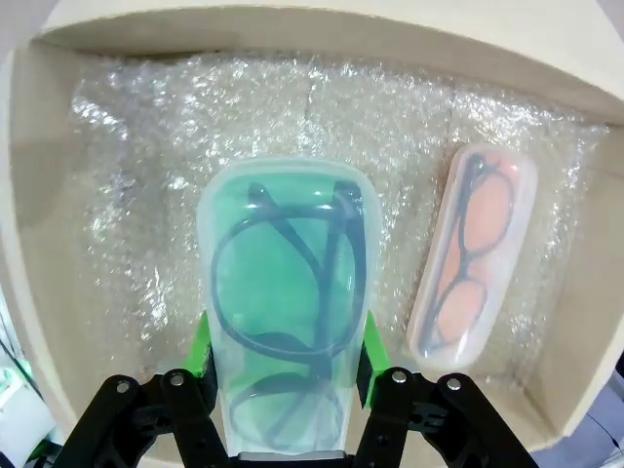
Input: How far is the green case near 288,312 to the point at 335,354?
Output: 2.4 centimeters
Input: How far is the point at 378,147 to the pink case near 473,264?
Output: 10.1 centimeters
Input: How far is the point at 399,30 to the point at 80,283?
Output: 21.1 centimeters
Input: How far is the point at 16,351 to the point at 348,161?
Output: 39.5 centimeters
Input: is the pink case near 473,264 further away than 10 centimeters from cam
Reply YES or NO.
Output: YES
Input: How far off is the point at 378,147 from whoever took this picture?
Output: 21.3 centimeters
